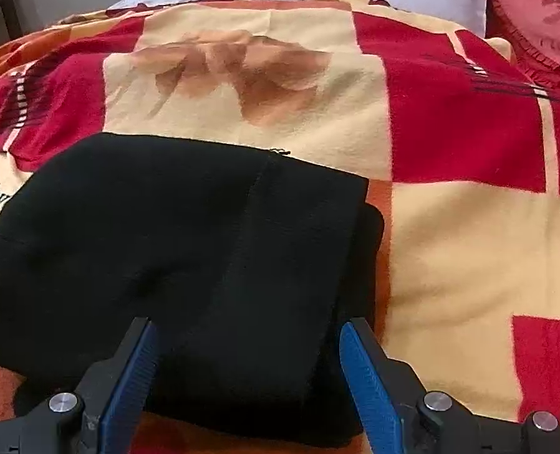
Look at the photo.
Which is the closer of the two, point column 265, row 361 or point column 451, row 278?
Point column 265, row 361.
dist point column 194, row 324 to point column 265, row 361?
3.4 cm.
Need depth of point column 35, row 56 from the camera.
50.6 cm.
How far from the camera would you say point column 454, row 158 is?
24.6 cm.
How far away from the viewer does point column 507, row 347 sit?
18.3 cm.
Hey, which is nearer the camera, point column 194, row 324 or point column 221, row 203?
Point column 194, row 324.
